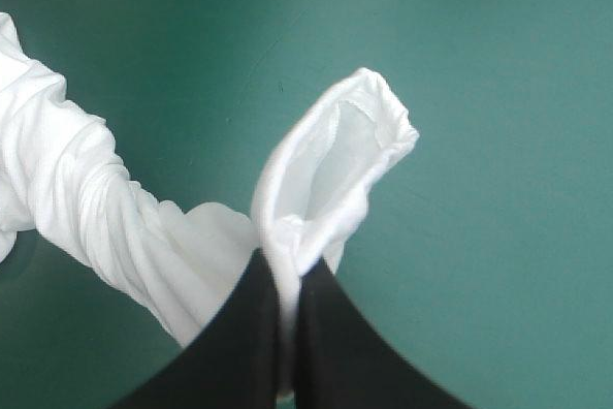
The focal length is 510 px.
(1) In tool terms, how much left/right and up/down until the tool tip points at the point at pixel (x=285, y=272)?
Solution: 0.1 cm to the left, 1.3 cm up
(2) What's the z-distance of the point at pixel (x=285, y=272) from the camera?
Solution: ~10.4 cm
